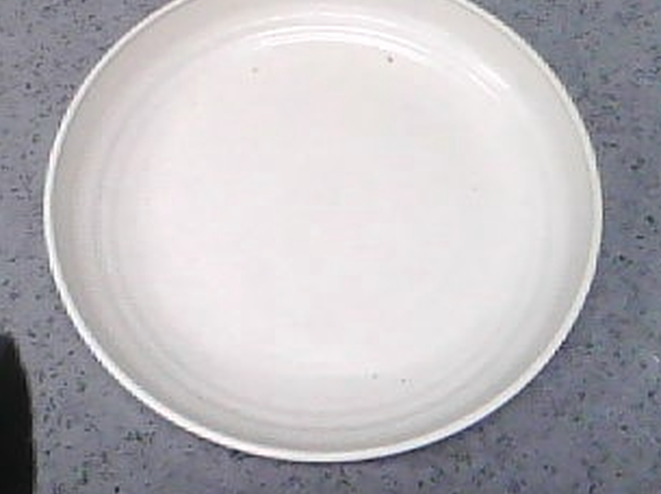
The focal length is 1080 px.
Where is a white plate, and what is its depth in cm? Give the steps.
Pixel: (326, 204)
Opposite edges: (44, 213), (601, 213)
Apparent size = 601 - 44 = 557 px
Physical size: about 19.4 cm
Depth = focal length * physical size / apparent size = 1080 * 19.4 / 557 = 37.6 cm
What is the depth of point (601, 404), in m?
0.373
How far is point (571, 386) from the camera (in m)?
0.375
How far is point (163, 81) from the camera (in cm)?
41.4
